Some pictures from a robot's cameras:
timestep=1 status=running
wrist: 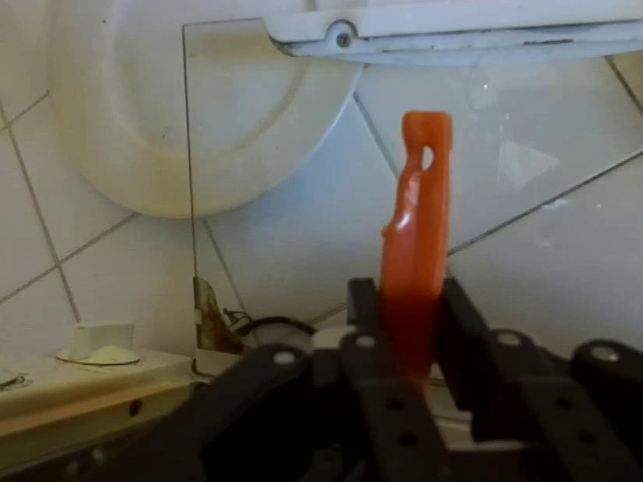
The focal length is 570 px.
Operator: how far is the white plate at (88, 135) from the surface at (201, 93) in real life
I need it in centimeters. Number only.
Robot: 7.8
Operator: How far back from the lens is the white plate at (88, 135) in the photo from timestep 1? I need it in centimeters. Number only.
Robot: 35.5
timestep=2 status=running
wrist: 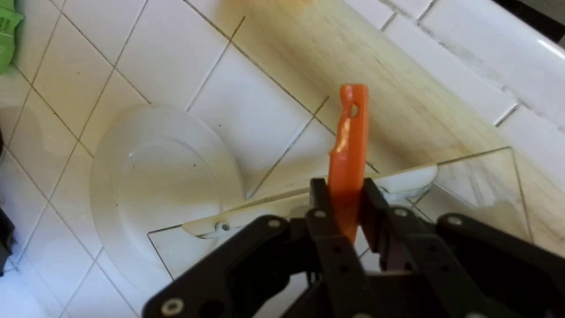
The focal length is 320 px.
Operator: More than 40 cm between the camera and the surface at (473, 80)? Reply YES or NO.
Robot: NO.
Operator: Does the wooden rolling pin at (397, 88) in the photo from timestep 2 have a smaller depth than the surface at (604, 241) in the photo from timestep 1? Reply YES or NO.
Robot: YES.
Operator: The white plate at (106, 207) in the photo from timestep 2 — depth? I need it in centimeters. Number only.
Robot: 37.9
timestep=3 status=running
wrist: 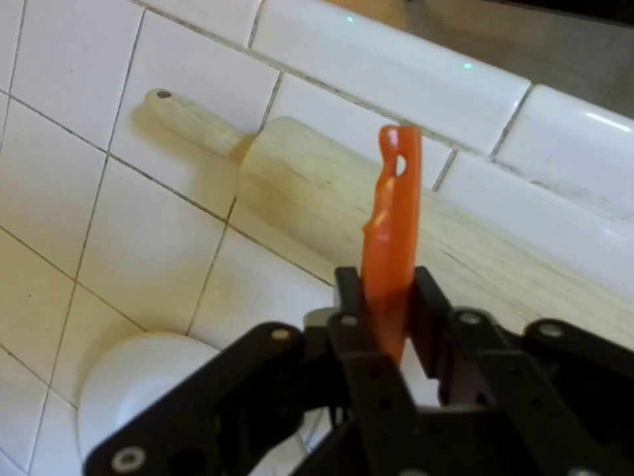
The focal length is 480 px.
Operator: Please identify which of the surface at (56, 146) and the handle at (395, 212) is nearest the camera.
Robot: handle at (395, 212)
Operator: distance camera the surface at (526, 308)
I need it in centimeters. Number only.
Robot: 20.5
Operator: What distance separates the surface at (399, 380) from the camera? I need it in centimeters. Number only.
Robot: 9.6
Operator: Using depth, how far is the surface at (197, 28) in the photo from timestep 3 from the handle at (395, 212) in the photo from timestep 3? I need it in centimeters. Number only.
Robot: 22.1
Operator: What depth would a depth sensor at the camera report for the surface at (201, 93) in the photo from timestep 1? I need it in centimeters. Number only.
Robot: 34.0
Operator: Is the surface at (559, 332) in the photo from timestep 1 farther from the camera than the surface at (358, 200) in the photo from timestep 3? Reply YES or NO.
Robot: YES.
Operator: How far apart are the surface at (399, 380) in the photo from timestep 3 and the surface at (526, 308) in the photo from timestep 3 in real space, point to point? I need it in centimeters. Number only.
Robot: 12.9
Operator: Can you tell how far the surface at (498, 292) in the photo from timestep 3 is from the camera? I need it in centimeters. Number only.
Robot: 20.8
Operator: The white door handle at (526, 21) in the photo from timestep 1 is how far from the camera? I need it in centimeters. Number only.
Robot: 21.6
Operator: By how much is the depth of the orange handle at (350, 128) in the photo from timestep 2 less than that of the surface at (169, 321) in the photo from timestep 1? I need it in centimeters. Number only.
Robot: 18.8
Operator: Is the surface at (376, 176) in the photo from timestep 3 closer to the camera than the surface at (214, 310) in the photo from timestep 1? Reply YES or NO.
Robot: YES.
